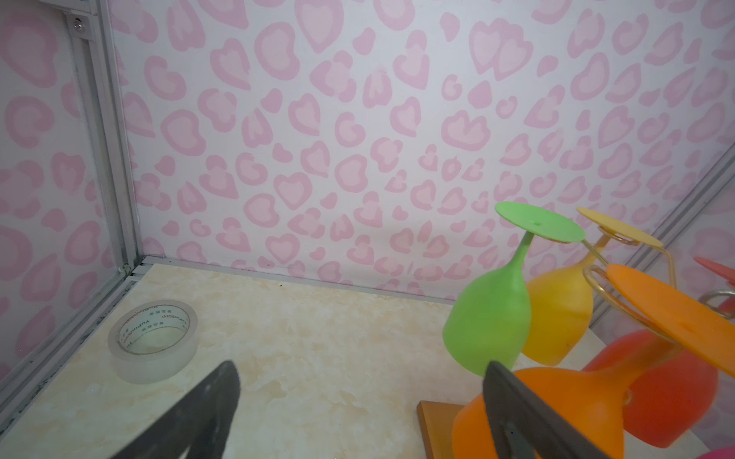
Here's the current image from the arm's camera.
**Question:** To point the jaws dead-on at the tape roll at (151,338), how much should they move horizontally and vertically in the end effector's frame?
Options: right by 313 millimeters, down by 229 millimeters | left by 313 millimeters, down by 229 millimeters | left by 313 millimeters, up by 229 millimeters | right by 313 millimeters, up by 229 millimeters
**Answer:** left by 313 millimeters, down by 229 millimeters

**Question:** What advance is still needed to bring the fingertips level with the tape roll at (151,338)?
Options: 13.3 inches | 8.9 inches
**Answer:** 8.9 inches

